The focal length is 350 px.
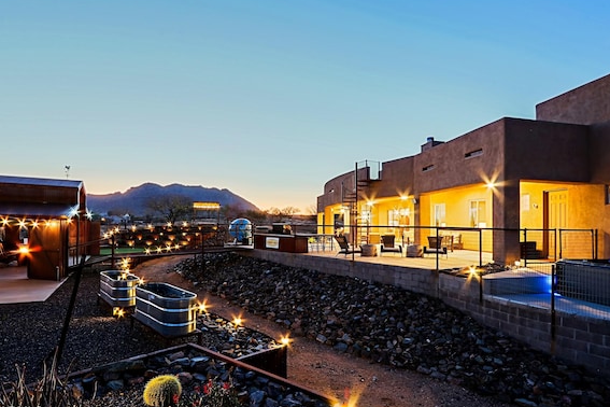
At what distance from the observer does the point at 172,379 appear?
10.8ft

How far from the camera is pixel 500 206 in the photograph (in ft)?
33.7

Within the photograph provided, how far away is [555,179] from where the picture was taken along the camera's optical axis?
34.7 feet

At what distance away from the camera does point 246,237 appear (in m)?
15.3

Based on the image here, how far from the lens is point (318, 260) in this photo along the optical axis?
11.5m

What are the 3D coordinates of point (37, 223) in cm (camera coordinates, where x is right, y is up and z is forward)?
(-865, -65, 1131)

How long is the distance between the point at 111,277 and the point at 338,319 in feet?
18.5

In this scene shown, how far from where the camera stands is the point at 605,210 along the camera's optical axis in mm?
10584

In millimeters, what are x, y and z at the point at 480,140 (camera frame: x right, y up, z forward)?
(5776, 2067, 11289)

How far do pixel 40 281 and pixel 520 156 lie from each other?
49.6 feet

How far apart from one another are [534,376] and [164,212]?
3792cm

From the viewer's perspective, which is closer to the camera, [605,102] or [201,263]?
[605,102]

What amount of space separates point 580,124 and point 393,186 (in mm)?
7534

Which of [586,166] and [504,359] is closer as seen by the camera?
[504,359]

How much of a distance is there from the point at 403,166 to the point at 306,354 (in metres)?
11.2

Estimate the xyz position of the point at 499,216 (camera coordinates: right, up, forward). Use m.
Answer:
(5.90, -0.41, 10.38)

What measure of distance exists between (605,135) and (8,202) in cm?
1960

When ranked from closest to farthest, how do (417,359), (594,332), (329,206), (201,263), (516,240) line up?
(594,332)
(417,359)
(516,240)
(201,263)
(329,206)

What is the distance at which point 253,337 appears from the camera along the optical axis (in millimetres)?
7713

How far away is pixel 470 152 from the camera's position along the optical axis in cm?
1181

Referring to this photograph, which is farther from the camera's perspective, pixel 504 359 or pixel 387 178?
pixel 387 178

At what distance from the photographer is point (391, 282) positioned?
9.31 meters

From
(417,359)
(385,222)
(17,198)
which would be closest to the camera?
(417,359)
